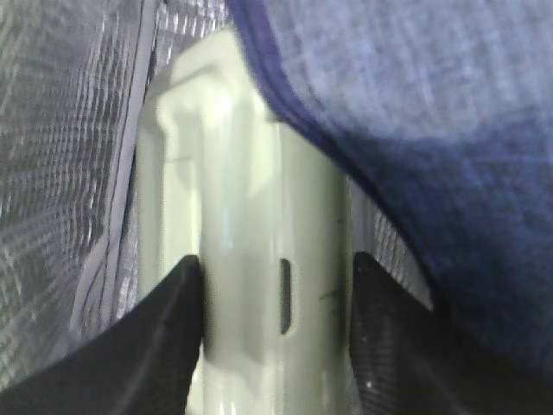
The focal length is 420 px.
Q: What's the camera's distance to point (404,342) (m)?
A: 0.075
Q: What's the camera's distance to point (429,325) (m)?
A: 0.081
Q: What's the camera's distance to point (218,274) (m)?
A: 0.100
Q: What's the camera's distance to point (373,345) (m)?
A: 0.091
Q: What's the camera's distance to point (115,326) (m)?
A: 0.081
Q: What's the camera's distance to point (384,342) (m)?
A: 0.085
